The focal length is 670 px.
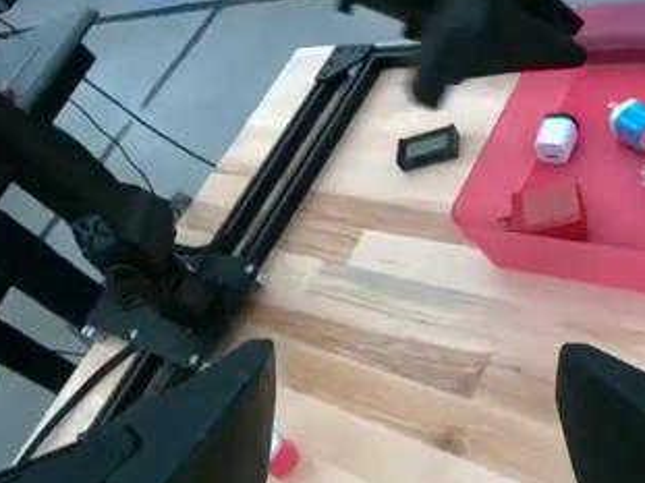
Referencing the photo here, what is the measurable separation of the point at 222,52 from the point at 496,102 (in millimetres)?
2861

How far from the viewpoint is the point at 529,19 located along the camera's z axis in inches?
14.33

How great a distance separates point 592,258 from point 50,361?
140.8 cm

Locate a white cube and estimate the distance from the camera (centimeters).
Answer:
(556,139), 57.6 centimeters

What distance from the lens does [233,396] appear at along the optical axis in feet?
0.272

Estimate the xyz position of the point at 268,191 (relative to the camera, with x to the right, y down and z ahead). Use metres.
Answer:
(-0.062, -0.057, 0.785)

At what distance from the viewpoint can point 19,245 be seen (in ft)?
3.286

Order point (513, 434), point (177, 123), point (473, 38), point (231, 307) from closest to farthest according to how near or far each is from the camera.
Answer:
point (473, 38)
point (513, 434)
point (231, 307)
point (177, 123)

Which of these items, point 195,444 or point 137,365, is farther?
point 137,365

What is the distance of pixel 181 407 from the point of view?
79mm

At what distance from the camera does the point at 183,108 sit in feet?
10.510

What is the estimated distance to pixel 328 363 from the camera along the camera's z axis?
0.604 meters

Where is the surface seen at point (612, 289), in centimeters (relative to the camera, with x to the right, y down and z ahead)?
(22.1, 3.6, 49.9)

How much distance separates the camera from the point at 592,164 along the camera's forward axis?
1.890 ft

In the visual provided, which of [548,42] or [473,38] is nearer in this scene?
[473,38]

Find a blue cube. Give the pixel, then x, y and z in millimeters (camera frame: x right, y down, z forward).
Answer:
(635, 123), at (259, -98, 543)

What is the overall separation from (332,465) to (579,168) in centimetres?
33.0

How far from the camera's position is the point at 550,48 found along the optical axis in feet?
1.233

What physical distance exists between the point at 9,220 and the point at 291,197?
18.81 inches
